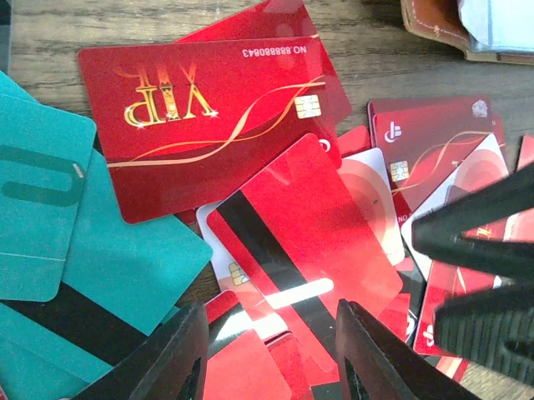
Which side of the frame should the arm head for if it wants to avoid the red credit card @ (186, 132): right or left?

Right

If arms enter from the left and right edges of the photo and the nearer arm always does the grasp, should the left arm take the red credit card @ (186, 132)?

Yes

